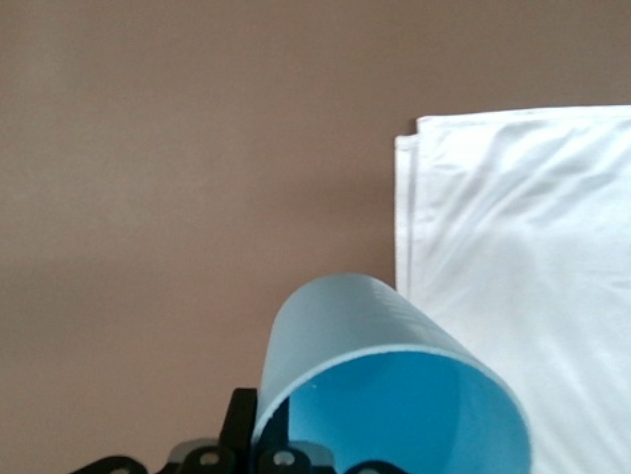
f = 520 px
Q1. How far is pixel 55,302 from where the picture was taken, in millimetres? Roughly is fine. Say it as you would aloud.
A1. four hundred thirty-seven millimetres

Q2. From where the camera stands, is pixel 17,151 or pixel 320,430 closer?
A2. pixel 320,430

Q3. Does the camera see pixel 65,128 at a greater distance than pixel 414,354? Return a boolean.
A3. true

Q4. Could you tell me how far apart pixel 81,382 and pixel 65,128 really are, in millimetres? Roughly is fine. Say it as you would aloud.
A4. two hundred twenty-two millimetres

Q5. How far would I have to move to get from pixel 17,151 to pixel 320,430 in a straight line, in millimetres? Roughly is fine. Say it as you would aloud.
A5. three hundred seventy millimetres

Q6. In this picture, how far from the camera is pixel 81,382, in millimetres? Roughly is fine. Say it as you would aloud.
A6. four hundred forty-five millimetres

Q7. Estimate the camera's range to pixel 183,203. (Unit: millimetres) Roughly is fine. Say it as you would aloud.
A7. four hundred thirty-seven millimetres

